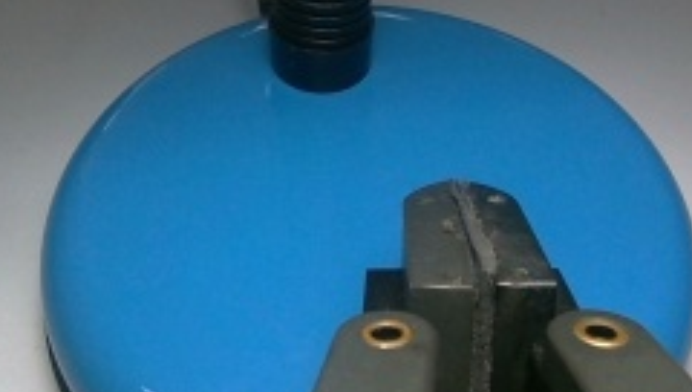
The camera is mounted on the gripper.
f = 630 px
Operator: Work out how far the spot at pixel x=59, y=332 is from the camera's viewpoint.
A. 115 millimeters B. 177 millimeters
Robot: A
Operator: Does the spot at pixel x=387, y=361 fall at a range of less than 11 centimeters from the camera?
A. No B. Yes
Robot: B
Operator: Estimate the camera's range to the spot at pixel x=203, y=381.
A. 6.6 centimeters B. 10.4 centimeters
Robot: B
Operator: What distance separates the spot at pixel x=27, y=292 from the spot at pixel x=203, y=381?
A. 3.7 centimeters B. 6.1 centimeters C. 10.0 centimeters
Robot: B
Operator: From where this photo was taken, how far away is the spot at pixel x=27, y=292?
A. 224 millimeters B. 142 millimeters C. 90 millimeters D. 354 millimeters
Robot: B
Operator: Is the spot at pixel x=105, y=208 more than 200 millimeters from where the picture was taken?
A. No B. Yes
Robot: A
